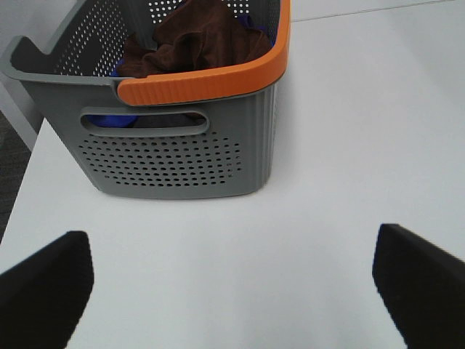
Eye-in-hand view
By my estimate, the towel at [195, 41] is 50.6 cm from the camera.
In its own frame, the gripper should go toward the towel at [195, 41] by 4.4 cm to the left and 4.8 cm up.
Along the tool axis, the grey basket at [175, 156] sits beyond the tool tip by 23.9 cm.
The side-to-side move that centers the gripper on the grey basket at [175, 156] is 5.3 cm to the left.
